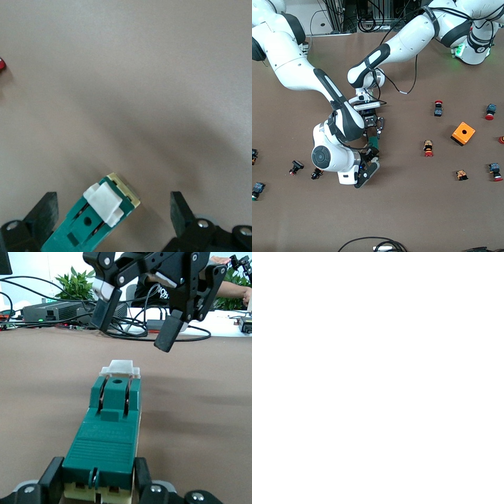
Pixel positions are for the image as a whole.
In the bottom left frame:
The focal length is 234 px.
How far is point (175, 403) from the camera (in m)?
0.27
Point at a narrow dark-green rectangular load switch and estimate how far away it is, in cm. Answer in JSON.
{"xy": [108, 444], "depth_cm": 15.9}
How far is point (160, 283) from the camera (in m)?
0.26
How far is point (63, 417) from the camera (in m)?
0.25
